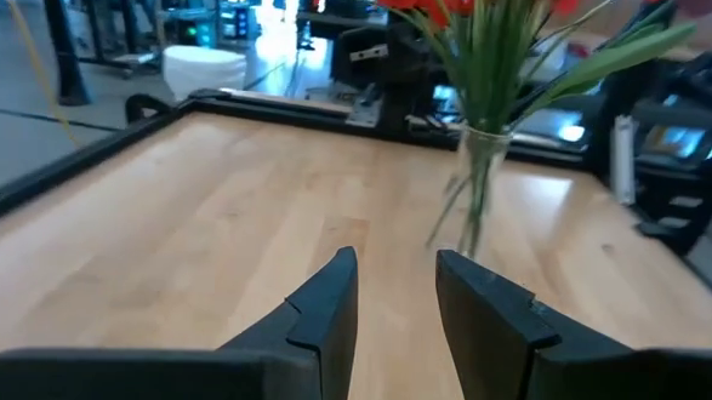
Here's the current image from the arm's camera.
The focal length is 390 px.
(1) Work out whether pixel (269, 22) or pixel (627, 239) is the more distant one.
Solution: pixel (269, 22)
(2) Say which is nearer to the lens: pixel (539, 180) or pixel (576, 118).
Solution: pixel (539, 180)
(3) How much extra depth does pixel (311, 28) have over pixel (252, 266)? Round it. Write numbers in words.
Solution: thirty-three inches
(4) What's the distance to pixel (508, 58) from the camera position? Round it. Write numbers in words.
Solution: thirteen inches
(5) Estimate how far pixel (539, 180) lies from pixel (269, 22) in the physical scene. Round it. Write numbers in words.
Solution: one hundred ninety-four inches
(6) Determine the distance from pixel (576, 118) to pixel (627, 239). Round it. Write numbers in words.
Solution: twelve inches
